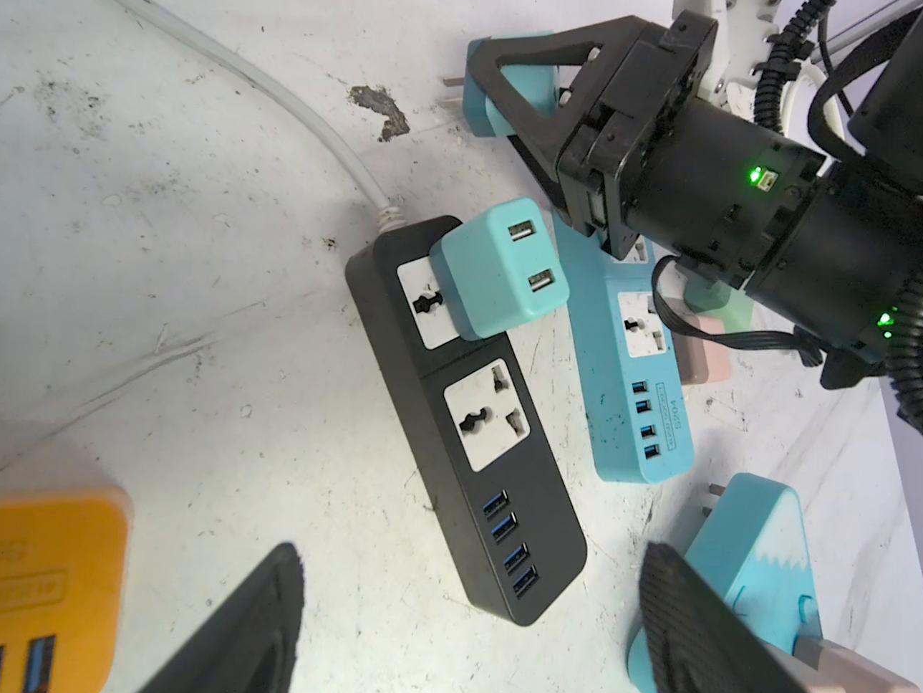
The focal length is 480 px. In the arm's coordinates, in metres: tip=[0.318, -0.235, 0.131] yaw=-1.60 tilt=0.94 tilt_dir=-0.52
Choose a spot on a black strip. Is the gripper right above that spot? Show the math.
Black strip: pixel (474, 469)
Going straight down, the gripper lands at: (312, 527)
Offset right in the picture ≈ 0.053 m
Offset up in the picture ≈ 0.020 m
Picture right, in the arm's axes = (cos(yaw), sin(yaw)) = (cos(-1.60), sin(-1.60)) = (-0.029, -1.000)
Picture up, in the arm's axes = (-sin(yaw), cos(yaw)) = (1.000, -0.029)
Move = offset right × picture right + offset up × picture up = 0.053 × (-0.029, -1.000) + 0.020 × (1.000, -0.029) = (0.018, -0.054) m
Target = tip + move = (0.318, -0.235) + (0.018, -0.054) = (0.336, -0.289) m
Length of the move = √(0.018² + (-0.054)²) = 0.057 m
Lined up (within 0.02 m)? 0.057 ≥ 0.02, so no
